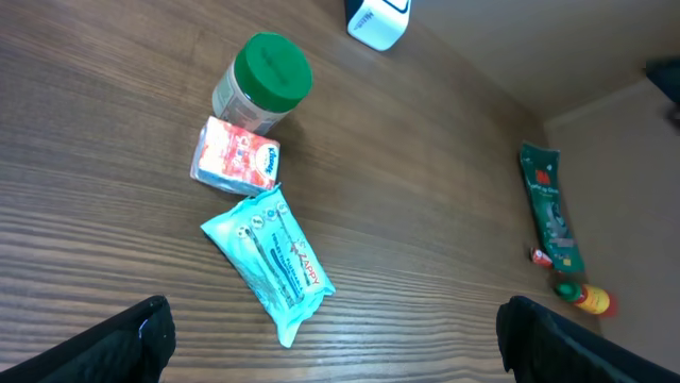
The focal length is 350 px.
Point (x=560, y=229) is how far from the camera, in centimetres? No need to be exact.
Looks like 76 centimetres.
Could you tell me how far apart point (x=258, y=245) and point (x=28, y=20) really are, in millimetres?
My estimate is 247 millimetres.
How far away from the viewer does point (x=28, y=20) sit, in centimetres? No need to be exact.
26 centimetres or so.
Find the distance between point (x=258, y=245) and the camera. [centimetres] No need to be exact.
About 29 centimetres.
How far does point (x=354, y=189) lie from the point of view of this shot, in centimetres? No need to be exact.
42 centimetres, roughly.
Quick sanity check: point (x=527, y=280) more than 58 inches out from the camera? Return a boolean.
false
